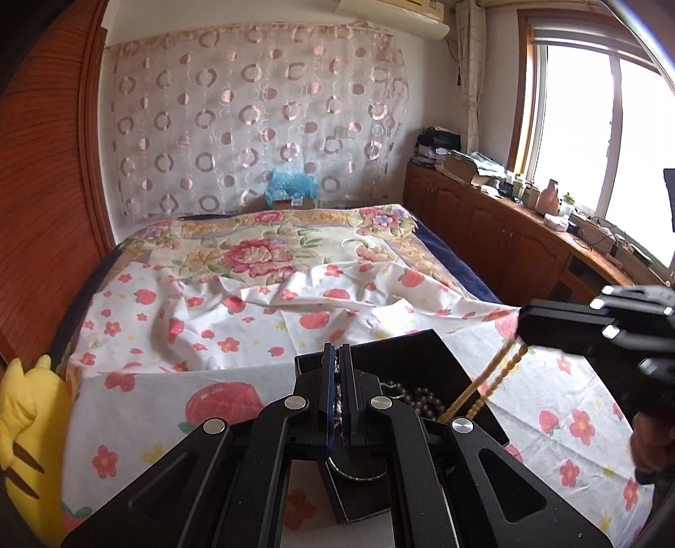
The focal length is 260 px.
(1) Does point column 299, row 159 fall at a range of less than 4 m from the camera?
A. No
B. Yes
Solution: B. Yes
(2) Which has the larger depth value, point column 442, row 196 or point column 182, row 384?
A. point column 182, row 384
B. point column 442, row 196
Solution: B. point column 442, row 196
(3) am i right that point column 520, row 296 is further from camera than point column 317, row 178
A. No
B. Yes
Solution: A. No
(4) How far would I have to move to get from point column 442, row 196 to point column 283, row 201 in a straight line?
A. 2.08 m
B. 0.61 m
C. 3.84 m
D. 1.13 m
Solution: D. 1.13 m
(5) Tell me how far it is between point column 317, row 178 and point column 182, row 384.
A. 8.60 m
B. 1.89 m
C. 4.03 m
D. 0.88 m
Solution: B. 1.89 m
(6) Which one is deeper in the image, point column 283, row 201 or point column 516, row 236?
A. point column 283, row 201
B. point column 516, row 236
Solution: A. point column 283, row 201
